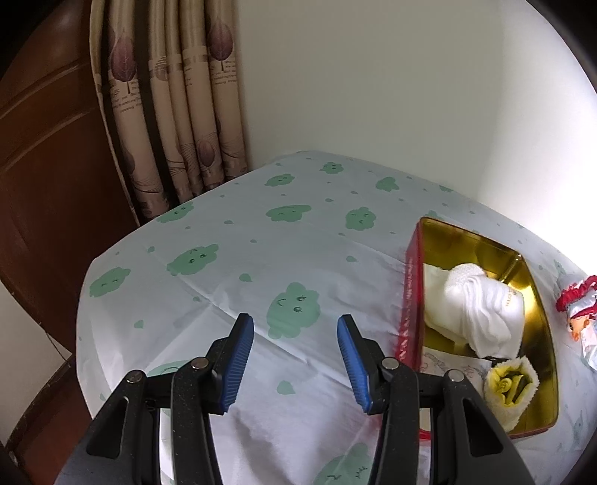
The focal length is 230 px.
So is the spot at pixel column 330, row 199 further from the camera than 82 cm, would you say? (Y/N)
N

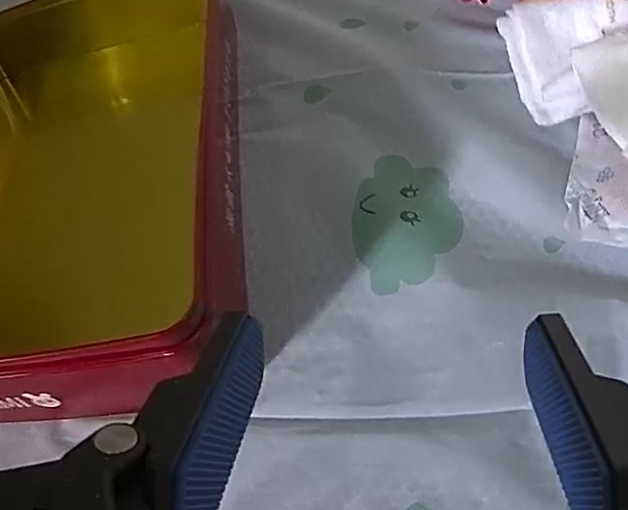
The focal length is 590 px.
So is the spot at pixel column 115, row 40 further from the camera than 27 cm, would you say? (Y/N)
Y

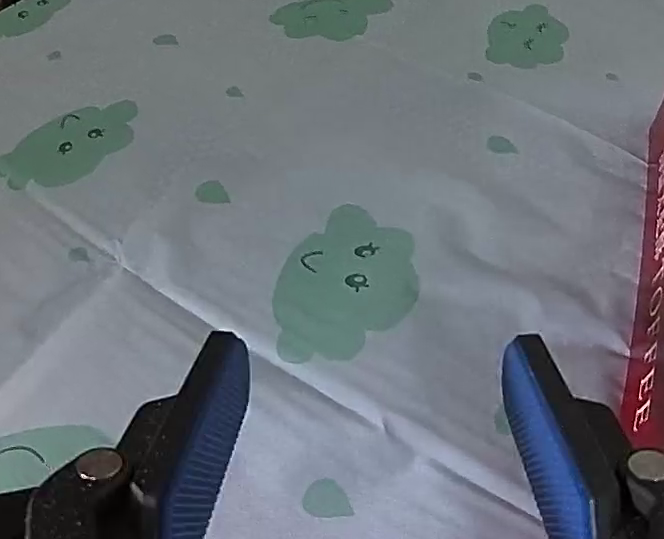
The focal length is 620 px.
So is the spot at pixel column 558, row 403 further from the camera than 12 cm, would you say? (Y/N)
N

